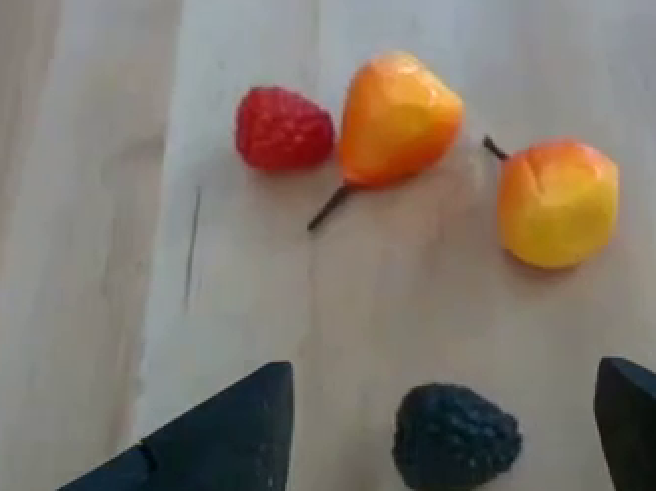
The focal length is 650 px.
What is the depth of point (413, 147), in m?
0.164
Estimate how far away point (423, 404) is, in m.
0.134
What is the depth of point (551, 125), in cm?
18.3
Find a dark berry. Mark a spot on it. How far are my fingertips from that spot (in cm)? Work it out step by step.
Where the fingertips would meet: at (462, 394), depth ~ 10.9 cm
Dark berry: at (458, 436), depth ~ 13.1 cm
Ahead = object depth - fingertip depth = 13.1 - 10.9 = 2.2 cm
Right of the fingertips ~ 0.1 cm
Down from the fingertips ~ 1.2 cm
Total distance = sqrt(ahead**2 + right**2 + down**2) = sqrt(2.2**2 + 0.1**2 + 1.2**2) = 2.5 cm
